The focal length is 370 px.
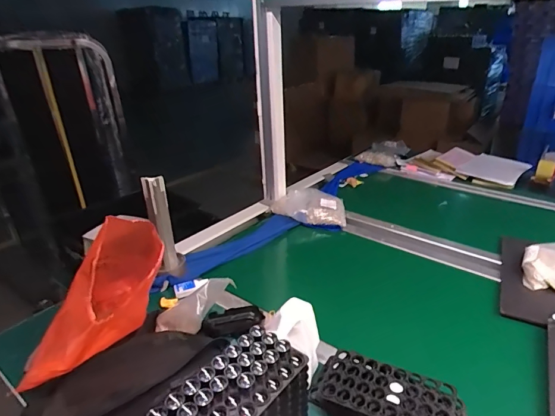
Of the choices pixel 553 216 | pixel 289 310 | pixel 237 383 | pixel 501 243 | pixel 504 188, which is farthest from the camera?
pixel 504 188

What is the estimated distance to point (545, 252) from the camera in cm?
83.9

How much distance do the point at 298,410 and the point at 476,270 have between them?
1.965 feet

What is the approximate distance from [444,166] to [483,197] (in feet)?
0.71

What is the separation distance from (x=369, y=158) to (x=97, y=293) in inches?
45.81

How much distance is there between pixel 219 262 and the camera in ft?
3.17

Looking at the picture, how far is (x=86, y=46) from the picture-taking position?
59.77 inches

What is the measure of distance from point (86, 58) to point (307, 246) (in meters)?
1.25

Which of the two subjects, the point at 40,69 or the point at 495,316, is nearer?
the point at 495,316

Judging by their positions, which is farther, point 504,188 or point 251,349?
point 504,188

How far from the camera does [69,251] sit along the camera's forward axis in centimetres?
146.2

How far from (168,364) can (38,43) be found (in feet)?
4.48

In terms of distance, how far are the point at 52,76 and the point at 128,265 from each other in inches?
55.57

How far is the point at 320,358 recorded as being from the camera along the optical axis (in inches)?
26.61

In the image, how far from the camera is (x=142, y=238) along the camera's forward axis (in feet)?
2.30

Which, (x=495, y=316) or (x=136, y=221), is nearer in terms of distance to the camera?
(x=136, y=221)

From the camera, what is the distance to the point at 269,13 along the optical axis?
103.7 centimetres

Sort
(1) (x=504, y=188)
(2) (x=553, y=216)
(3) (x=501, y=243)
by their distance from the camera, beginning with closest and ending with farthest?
1. (3) (x=501, y=243)
2. (2) (x=553, y=216)
3. (1) (x=504, y=188)

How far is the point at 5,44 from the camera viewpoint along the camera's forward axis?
1.49 metres

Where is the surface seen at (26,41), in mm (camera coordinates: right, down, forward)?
(-900, -600, 1436)

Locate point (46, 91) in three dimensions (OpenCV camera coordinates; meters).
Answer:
(-1.069, -0.544, 1.843)

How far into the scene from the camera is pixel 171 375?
2.062ft

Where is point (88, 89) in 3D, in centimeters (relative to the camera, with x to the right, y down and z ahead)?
(-85.9, -54.6, 180.3)
